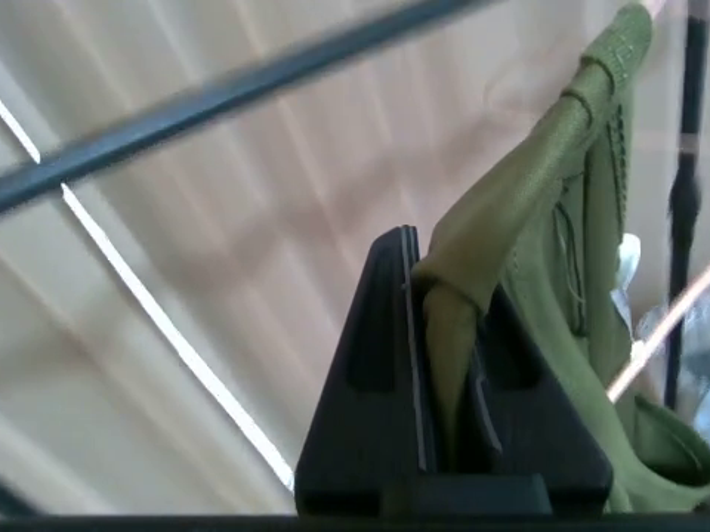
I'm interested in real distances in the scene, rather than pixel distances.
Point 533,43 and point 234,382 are 63.4 centimetres apart.
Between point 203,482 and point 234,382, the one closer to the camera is point 234,382.
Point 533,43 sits 63.1 centimetres from the camera.
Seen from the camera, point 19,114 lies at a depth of 47.5 centimetres.
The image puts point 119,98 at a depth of 50.8 centimetres.
